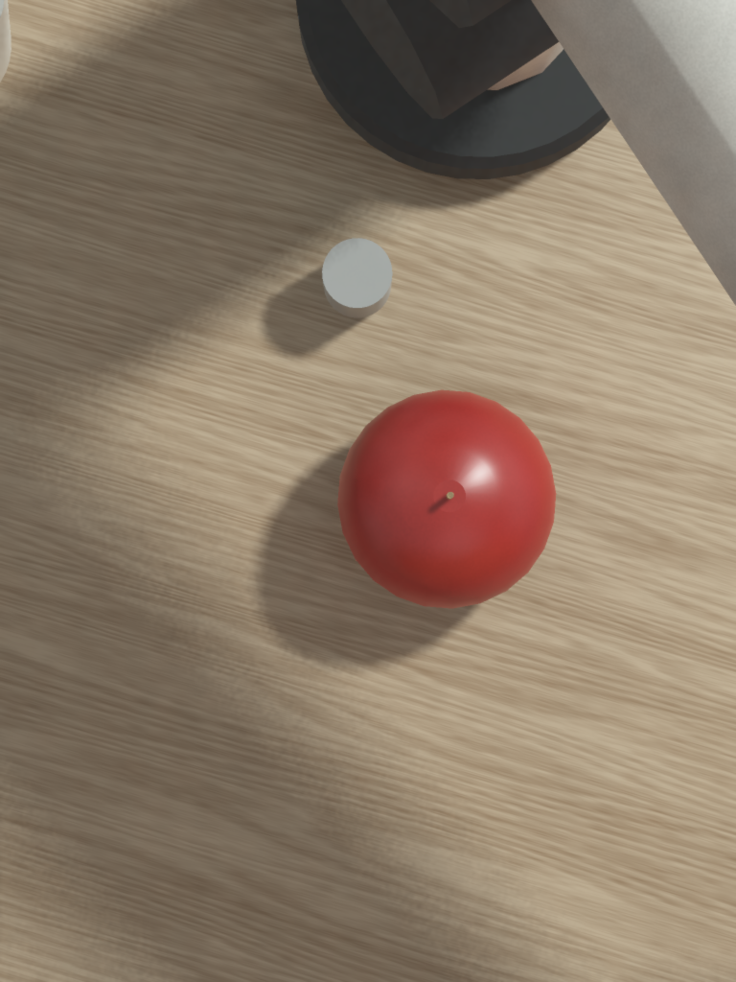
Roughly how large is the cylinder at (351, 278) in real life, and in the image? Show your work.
Physical span ≈ 2.6 cm
Endpoints: (323, 278), (391, 278)
Span in pixels = 391 - 323 = 68 px
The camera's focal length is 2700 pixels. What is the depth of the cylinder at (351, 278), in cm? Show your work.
Distance = focal length × physical span / span in pixels = 2700 × 2.6 / 68 = 103.2 cm
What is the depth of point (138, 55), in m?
1.08
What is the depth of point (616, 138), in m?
1.08
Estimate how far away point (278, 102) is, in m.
1.08
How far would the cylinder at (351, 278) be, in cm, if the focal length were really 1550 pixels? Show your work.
Distance = focal length × physical span / span in pixels = 1550 × 2.6 / 68 = 59.3 cm
